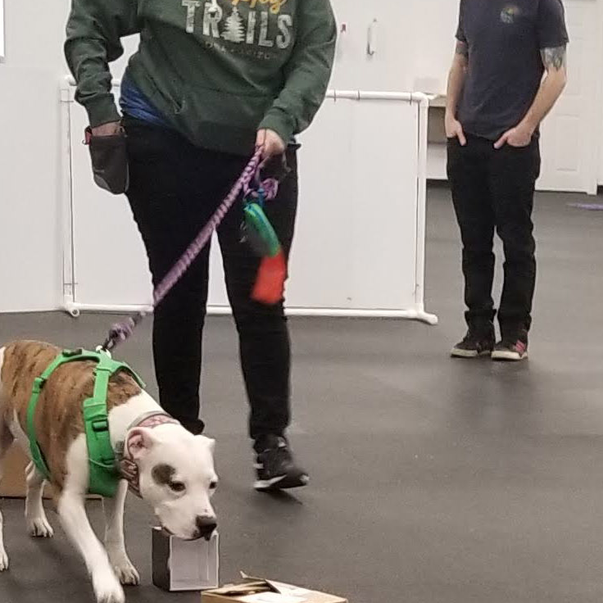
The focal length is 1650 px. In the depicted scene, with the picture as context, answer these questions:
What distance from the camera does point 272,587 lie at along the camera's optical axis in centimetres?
307

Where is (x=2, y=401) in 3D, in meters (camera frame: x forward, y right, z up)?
(3.46, -0.62, -0.21)

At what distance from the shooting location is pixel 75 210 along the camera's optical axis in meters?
7.76

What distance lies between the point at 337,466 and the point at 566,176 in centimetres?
1527

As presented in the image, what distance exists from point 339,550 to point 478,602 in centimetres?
48

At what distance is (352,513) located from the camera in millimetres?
4112

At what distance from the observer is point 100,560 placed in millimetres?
3229

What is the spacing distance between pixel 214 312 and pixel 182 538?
481cm

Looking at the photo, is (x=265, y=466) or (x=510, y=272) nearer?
(x=265, y=466)

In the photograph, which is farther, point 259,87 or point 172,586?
point 259,87

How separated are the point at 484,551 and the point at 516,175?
2920mm

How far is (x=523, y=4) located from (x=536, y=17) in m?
0.07

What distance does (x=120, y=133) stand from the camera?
13.4 feet

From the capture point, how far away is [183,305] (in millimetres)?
4204

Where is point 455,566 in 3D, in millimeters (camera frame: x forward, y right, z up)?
(3649, 341, -590)

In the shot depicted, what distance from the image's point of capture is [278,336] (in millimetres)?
4281

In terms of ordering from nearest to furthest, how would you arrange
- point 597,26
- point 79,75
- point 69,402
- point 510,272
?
1. point 69,402
2. point 79,75
3. point 510,272
4. point 597,26

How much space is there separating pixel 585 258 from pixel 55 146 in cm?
505

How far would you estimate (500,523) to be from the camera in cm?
404

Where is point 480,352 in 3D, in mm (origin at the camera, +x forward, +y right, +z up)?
(6782, 736, -210)

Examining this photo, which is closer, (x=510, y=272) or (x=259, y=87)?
(x=259, y=87)

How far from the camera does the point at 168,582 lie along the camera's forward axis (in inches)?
134

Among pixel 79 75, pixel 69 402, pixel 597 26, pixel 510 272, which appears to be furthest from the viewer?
pixel 597 26
